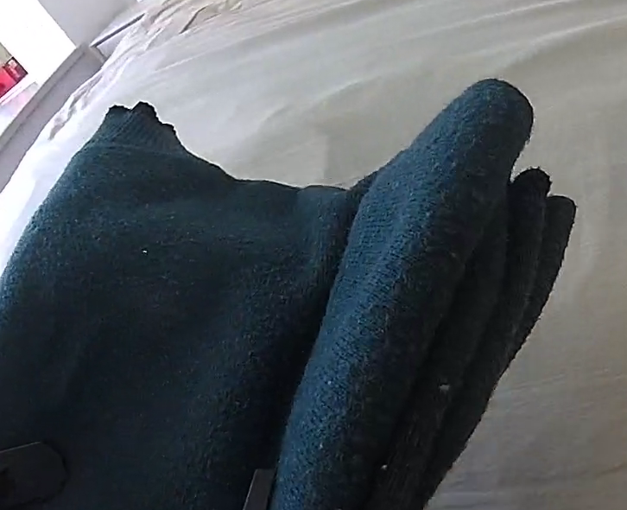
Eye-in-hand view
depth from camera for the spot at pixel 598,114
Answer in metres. 0.357 metres
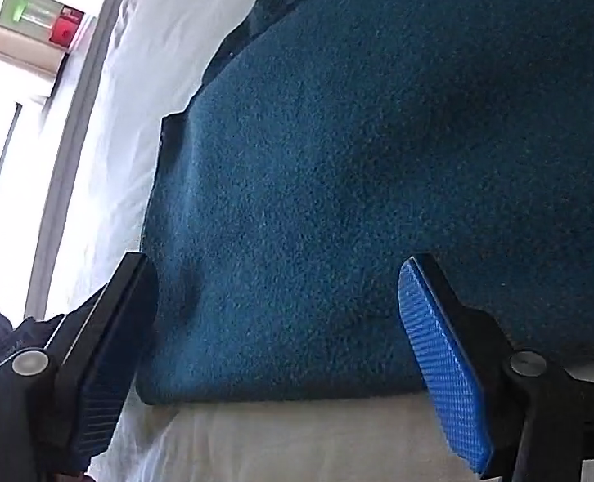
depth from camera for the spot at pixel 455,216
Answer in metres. 0.157 metres
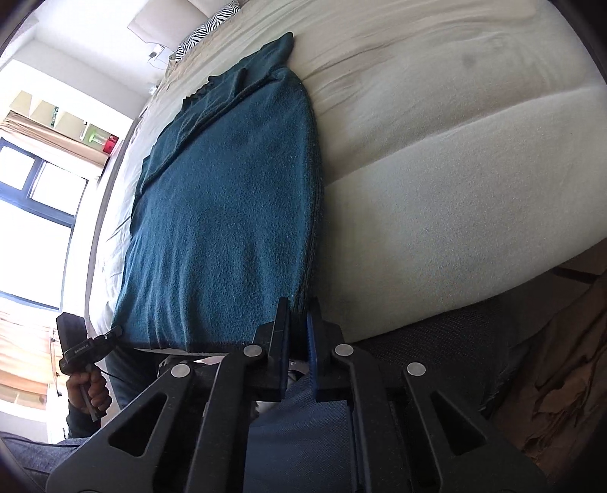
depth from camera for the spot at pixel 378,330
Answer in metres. 0.134 metres
